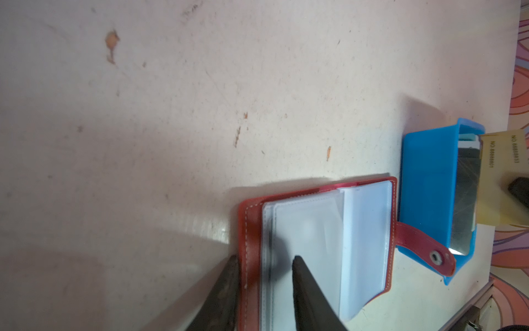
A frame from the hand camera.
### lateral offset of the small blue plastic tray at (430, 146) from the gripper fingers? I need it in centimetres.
15.0 centimetres to the right

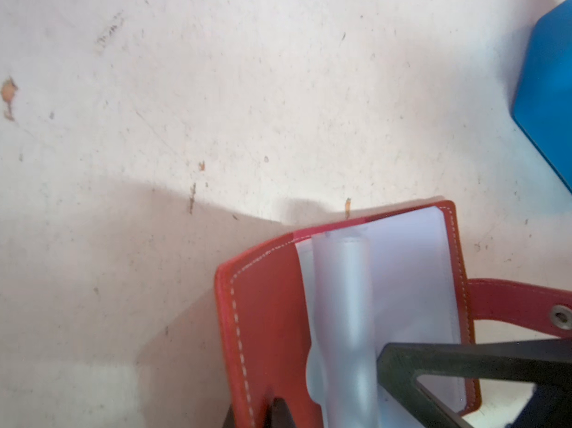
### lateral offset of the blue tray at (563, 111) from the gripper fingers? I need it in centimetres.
17.2 centimetres to the right

